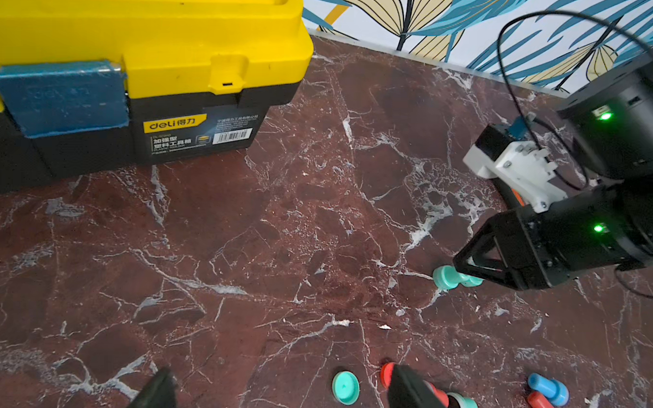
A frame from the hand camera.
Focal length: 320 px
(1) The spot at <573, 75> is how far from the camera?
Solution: ~790 millimetres
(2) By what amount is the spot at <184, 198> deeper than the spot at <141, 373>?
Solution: ~68 millimetres
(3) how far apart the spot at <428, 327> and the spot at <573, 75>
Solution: ~696 millimetres
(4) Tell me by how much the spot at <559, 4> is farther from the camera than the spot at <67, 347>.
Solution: ~370 millimetres
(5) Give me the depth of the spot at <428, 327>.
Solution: ~405 millimetres
